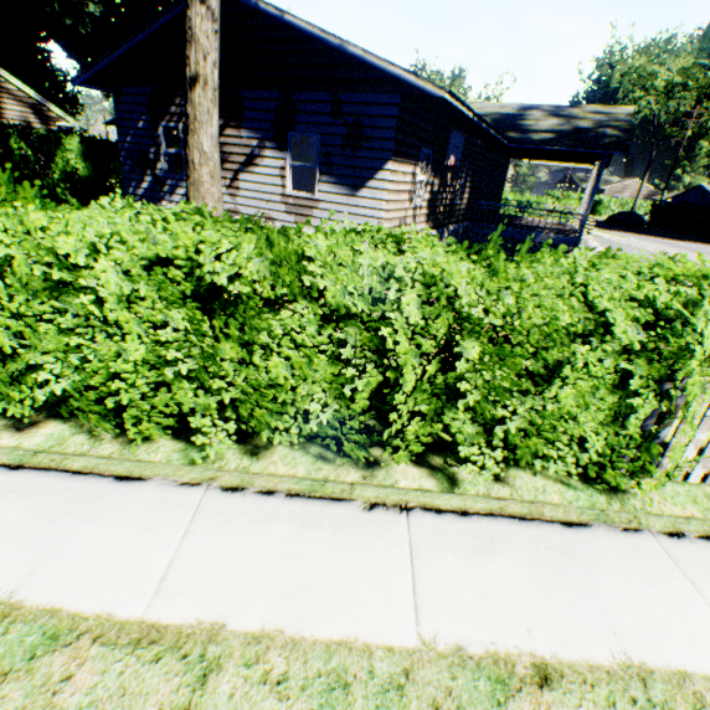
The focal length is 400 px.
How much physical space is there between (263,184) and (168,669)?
1169 centimetres

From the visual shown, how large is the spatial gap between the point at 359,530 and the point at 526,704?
149 centimetres

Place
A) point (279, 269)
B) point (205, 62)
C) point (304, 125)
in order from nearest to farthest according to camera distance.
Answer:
point (279, 269), point (205, 62), point (304, 125)

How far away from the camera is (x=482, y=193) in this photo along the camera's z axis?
68.4 ft

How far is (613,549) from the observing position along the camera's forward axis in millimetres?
3381

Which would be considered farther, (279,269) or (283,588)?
(279,269)

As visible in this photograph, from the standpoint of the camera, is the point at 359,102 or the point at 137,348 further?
the point at 359,102

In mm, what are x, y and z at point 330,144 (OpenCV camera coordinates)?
(-631, -5488, 10332)

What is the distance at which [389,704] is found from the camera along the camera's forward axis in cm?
223

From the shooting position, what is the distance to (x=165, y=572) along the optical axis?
280 centimetres

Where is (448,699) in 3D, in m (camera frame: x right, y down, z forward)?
(0.54, 1.97, 2.28)

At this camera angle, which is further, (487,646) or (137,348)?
(137,348)

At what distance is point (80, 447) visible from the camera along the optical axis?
3.99 m

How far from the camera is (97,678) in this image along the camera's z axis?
220cm

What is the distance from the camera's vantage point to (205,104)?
7.70 meters

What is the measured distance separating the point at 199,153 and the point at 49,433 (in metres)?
6.21

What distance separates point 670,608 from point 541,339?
220 cm

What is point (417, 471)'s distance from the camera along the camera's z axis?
4.17 metres

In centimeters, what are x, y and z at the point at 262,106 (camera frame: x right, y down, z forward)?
(-253, -681, 1083)

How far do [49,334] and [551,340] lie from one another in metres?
4.43

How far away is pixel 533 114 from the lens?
19.0 meters

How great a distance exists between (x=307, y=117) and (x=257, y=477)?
994 cm

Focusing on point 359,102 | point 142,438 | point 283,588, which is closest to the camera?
point 283,588
